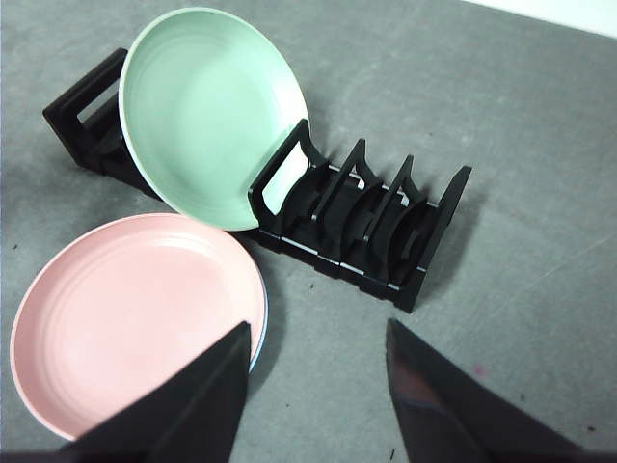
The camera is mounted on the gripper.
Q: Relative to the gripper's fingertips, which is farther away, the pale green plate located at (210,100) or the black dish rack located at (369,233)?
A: the pale green plate
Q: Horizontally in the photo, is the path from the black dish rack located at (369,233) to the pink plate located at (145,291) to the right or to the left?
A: left
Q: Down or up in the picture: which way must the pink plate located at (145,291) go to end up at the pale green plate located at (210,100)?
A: up
